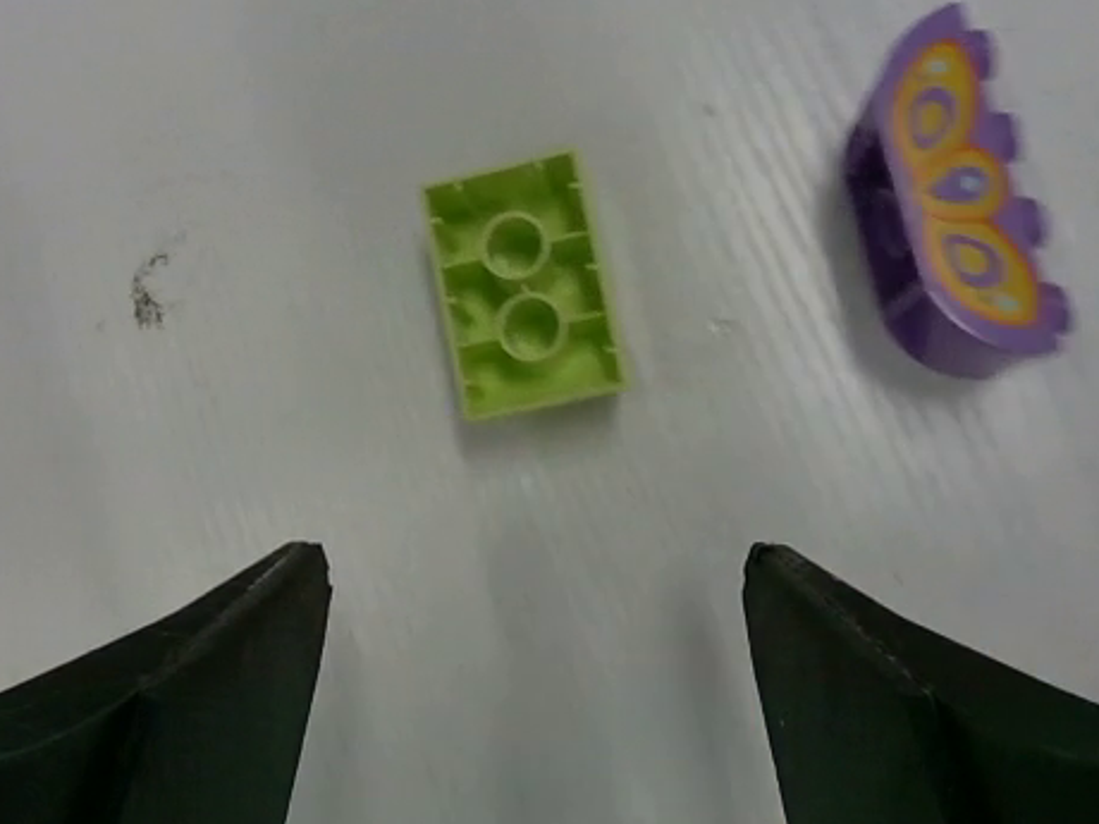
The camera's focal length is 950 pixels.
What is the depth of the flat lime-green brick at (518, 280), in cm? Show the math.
Physical span: about 4.6 cm
Endpoints: (494, 171), (546, 406)
Span in pixels = sqrt((546 - 494)^2 + (406 - 171)^2) = 241 px
Depth = focal length * physical span / span in pixels = 950 * 4.6 / 241 = 18.1 cm
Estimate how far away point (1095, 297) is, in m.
0.182
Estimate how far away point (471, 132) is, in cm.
20.1
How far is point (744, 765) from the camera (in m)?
0.185
